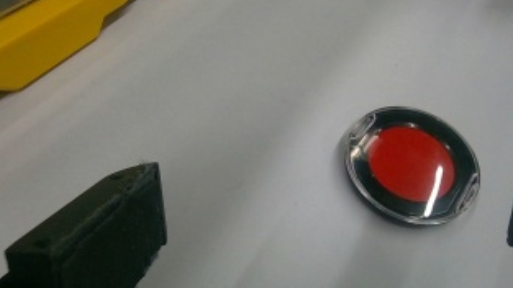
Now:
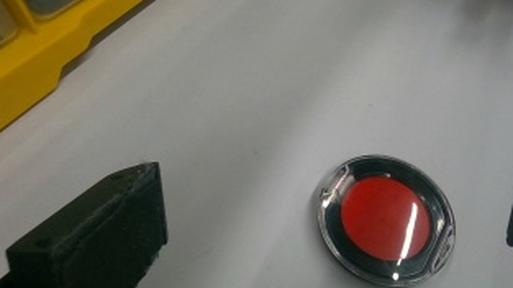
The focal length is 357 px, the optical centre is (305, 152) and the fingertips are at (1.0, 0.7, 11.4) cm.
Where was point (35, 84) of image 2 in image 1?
[80, 29]
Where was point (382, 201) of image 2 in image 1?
[409, 148]
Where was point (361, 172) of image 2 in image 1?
[387, 121]
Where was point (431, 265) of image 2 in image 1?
[456, 208]
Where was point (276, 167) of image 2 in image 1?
[304, 115]
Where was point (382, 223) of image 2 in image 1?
[409, 168]
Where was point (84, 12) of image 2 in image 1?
out of view
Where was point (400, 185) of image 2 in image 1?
[426, 135]
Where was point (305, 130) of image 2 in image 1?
[333, 83]
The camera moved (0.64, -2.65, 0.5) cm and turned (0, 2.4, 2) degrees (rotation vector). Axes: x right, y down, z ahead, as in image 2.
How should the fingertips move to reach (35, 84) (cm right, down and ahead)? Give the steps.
Same point in image 1: (80, 29)
Lens distortion: small
Corrected for the turn = (80, 29) rotated by (0, -2.4, -2) degrees = (54, 34)
Shift in y = 34 - 84 = -50 px
Pixels from centre = 34 - 152 = -118 px
Depth = (focal length * move down - pixels from centre * move ahead) / shift = (357 * (-2.65) - (-118) * 0.5) / (-50) = (-946.05 - (-59)) / (-50) = -887.05 / (-50) = 17.7 cm
Right of the camera = (x - centre x) * depth / focal length = (35 - 305) * 17.7 / 357 = -13.4 cm
Down from the camera = (y - centre y) * depth / focal length = (84 - 152) * 17.7 / 357 = -3.4 cm
Offset = (right, down, depth) - fingertips = (-13.4, -3.4, 17.7) - (1.0, 0.7, 11.4) = (-14.4, -4.1, 6.3) cm
If I closed now, would that point be between the fingertips? no
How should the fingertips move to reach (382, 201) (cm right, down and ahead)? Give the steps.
Same point in image 1: (409, 148)
Lens distortion: small
Corrected for the turn = (409, 148) rotated by (0, -2.4, -2) degrees = (393, 145)
Shift in y = 145 - 201 = -56 px
Pixels from centre = 145 - 152 = -7 px
Depth = (focal length * move down - pixels from centre * move ahead) / shift = (357 * (-2.65) - (-7) * 0.5) / (-56) = (-946.05 - (-3.5)) / (-56) = -942.55 / (-56) = 16.8 cm
Right of the camera = (x - centre x) * depth / focal length = (382 - 305) * 16.8 / 357 = 3.6 cm
Down from the camera = (y - centre y) * depth / focal length = (201 - 152) * 16.8 / 357 = 2.3 cm
Offset = (right, down, depth) - fingertips = (3.6, 2.3, 16.8) - (1.0, 0.7, 11.4) = (2.6, 1.6, 5.4) cm
If I closed now, would that point be between the fingertips? no
